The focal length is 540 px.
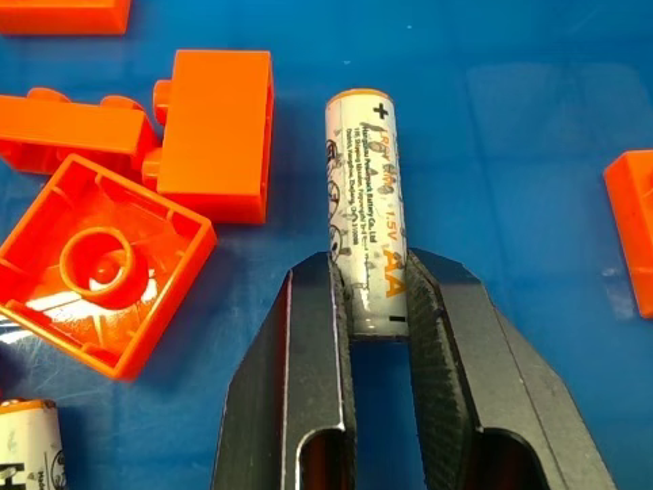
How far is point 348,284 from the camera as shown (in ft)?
0.316

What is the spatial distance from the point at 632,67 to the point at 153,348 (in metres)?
0.131

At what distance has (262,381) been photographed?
2.67 inches

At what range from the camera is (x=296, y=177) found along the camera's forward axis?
12.0 cm

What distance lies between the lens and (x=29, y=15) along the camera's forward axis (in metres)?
0.125

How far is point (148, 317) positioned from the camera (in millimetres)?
95

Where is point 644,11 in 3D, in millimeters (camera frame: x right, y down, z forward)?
(82, -60, 142)

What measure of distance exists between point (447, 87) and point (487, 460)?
93 millimetres

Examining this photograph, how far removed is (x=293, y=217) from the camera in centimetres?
11.7

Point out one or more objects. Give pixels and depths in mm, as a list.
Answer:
- battery (367, 228): 100 mm
- overturned hollow brick (90, 261): 102 mm

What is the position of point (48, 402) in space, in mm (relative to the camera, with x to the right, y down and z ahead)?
(-51, 29, 94)

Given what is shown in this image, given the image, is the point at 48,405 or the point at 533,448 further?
the point at 48,405

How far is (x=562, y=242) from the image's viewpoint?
11.9cm

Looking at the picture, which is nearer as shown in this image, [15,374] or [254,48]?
[15,374]

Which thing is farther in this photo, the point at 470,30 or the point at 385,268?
the point at 470,30

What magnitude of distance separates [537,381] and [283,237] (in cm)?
6.1

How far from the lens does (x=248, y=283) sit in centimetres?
11.1

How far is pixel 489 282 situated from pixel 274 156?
0.178 feet
